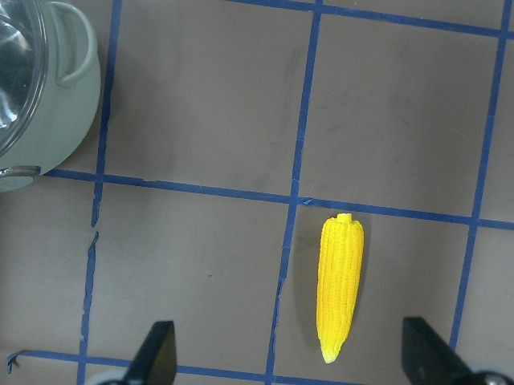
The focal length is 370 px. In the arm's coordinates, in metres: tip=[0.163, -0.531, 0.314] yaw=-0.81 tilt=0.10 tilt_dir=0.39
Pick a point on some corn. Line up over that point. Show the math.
Corn: pixel (341, 249)
Where the gripper would land: (262, 235)
Gap right in the picture: about 0.090 m
Gap up in the picture: about -0.013 m
Picture right, in the arm's axes = (cos(yaw), sin(yaw)) = (cos(-0.81), sin(-0.81)) = (0.689, -0.724)
Picture up, in the arm's axes = (-sin(yaw), cos(yaw)) = (0.724, 0.689)
Move = gap right * picture right + gap up * picture up = 0.090 * (0.689, -0.724) + (-0.013) * (0.724, 0.689) = (0.053, -0.074) m
New position = tip + move = (0.163, -0.531) + (0.053, -0.074) = (0.216, -0.605) m
Distance to move = sqrt(0.053^2 + (-0.074)^2) = 0.091 m
Lined up to begin with (within 0.02 m)? 0.091 >= 0.02, so no
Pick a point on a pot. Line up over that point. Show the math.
Pot: pixel (49, 54)
Where the gripper would land: (262, 235)
Gap right in the picture: about -0.188 m
Gap up in the picture: about 0.183 m
Picture right, in the arm's axes = (cos(yaw), sin(yaw)) = (cos(-0.81), sin(-0.81)) = (0.689, -0.724)
Picture up, in the arm's axes = (-sin(yaw), cos(yaw)) = (0.724, 0.689)
Move = gap right * picture right + gap up * picture up = -0.188 * (0.689, -0.724) + 0.183 * (0.724, 0.689) = (0.003, 0.262) m
New position = tip + move = (0.163, -0.531) + (0.003, 0.262) = (0.166, -0.269) m
Distance to move = sqrt(0.003^2 + 0.262^2) = 0.262 m
Lined up to begin with (within 0.02 m)? 0.262 >= 0.02, so no
